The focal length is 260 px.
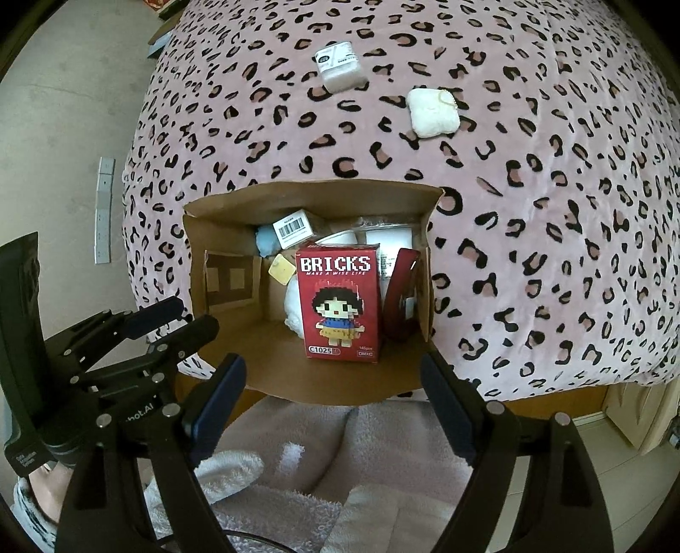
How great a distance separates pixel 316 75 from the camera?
0.835 ft

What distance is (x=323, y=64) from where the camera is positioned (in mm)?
233

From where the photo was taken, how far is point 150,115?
349 millimetres

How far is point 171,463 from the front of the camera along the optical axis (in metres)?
0.045

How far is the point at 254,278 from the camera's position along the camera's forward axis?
31.0cm

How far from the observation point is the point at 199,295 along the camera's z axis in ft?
0.754

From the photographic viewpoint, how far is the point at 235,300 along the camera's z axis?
0.916ft

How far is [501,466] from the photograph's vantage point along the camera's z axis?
45 mm
